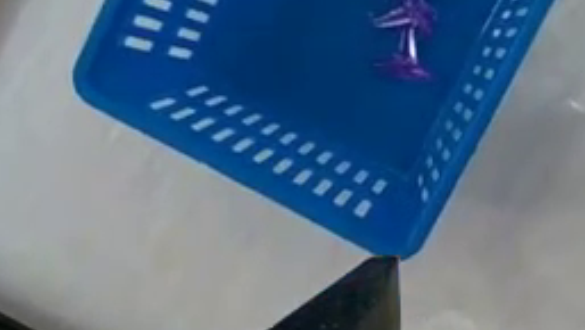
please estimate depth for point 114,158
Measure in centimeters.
about 29 centimeters
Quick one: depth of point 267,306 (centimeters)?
about 29 centimeters
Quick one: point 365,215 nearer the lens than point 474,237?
yes
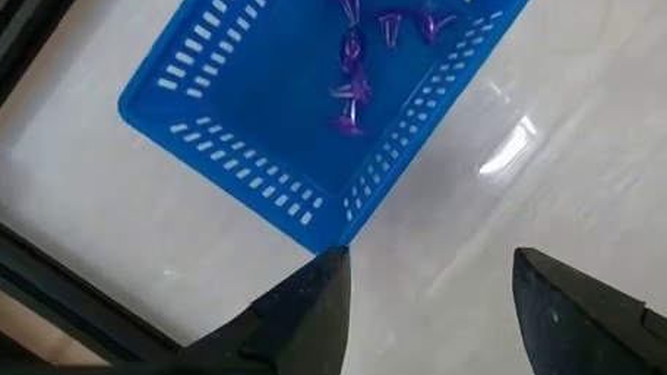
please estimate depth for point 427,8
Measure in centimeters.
about 24 centimeters
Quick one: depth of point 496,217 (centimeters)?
about 26 centimeters
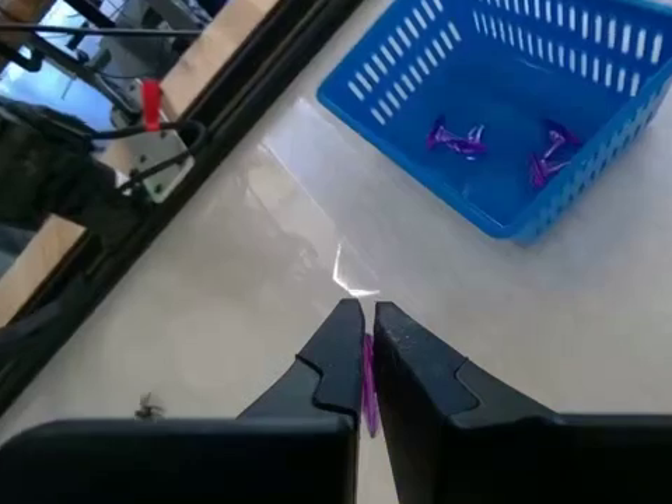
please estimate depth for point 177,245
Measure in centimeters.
about 39 centimeters
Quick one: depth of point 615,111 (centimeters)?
about 23 centimeters
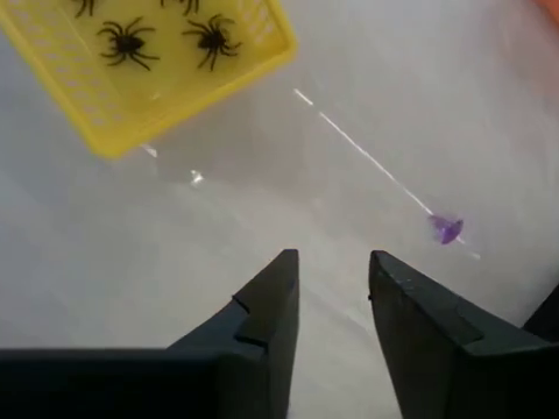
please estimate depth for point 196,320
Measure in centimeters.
about 27 centimeters
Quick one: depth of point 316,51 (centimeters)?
about 24 centimeters
